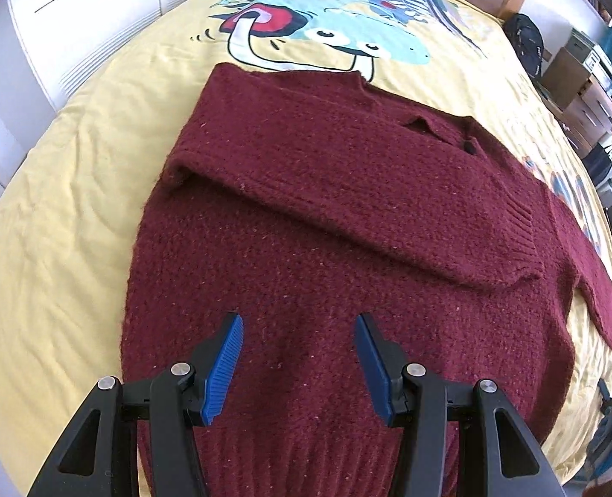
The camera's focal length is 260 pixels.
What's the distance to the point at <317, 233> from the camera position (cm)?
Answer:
20.9 cm.
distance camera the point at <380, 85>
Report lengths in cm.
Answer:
32.5 cm.
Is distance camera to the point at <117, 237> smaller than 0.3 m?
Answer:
Yep.
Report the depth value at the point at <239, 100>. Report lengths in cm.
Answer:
23.3 cm.
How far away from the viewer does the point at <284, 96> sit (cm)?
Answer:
25.3 cm.
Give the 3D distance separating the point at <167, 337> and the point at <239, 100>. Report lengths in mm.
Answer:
231 mm.
